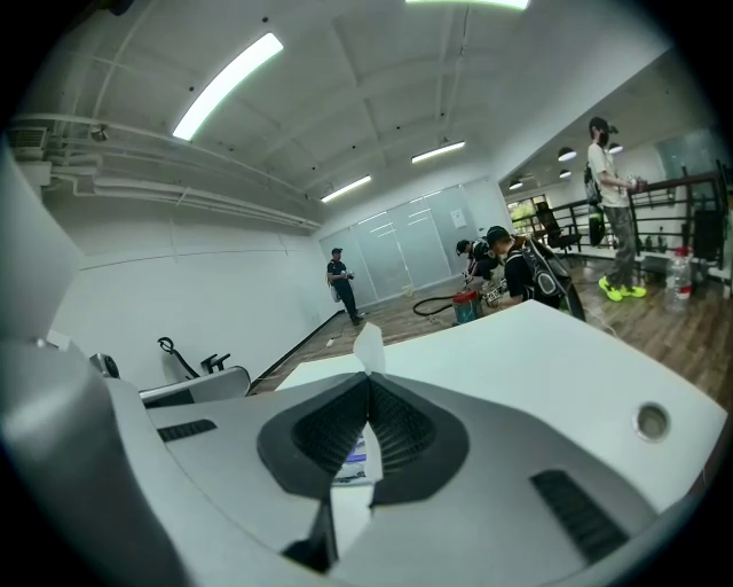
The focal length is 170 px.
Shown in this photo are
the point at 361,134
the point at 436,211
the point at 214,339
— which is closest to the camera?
the point at 214,339

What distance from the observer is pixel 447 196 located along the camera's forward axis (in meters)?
3.902

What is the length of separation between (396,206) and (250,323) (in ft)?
13.873

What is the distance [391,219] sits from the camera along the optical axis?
436.4 cm

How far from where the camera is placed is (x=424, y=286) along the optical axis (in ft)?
14.546

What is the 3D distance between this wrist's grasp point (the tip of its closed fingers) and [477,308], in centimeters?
184.4

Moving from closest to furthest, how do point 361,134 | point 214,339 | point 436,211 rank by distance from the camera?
point 214,339
point 361,134
point 436,211

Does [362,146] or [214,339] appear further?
[362,146]

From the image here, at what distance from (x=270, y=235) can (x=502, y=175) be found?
223.71 inches

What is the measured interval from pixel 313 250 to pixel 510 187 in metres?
6.412

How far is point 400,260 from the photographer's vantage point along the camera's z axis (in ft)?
14.717

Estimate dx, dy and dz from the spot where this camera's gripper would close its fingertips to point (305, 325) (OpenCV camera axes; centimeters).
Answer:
(-136.1, 69.0, 348.9)

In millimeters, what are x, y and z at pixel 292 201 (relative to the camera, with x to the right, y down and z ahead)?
(-2009, -2386, 4089)

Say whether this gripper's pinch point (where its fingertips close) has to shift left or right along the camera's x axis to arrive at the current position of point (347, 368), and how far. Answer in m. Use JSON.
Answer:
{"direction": "left", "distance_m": 0.058}

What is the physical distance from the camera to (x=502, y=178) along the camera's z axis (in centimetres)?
317.6

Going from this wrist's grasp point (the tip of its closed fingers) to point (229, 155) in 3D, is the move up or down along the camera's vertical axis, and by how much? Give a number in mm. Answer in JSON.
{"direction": "up", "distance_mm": 2325}

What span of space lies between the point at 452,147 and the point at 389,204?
2062 millimetres

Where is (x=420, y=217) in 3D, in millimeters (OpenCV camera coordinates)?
(1360, -1899, 4161)

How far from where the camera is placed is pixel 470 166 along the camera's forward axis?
11.756 ft

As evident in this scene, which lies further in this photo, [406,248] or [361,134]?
[406,248]

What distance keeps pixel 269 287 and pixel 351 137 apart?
3439 millimetres

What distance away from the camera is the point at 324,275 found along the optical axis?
4954 mm

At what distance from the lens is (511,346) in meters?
0.317

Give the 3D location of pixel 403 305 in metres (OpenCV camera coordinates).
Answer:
(0.752, 0.311, 3.600)

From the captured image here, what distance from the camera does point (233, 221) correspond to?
102.57 inches

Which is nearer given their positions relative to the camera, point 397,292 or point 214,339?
point 214,339

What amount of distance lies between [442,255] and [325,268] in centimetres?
333.6
